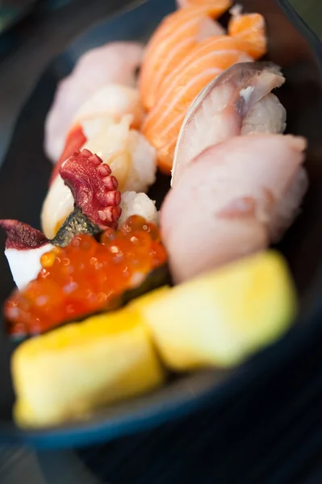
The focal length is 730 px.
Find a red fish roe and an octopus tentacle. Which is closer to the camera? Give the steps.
Red fish roe: pixel (85, 277), depth ≈ 22.2 cm
Octopus tentacle: pixel (93, 188), depth ≈ 24.7 cm
Compare the depths: 22.2 < 24.7
Answer: red fish roe
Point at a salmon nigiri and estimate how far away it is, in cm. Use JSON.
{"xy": [190, 86], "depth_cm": 26.9}
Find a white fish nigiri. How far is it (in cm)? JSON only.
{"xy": [232, 202], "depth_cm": 21.1}
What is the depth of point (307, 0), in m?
0.295
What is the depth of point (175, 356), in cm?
19.4
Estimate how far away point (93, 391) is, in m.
0.193
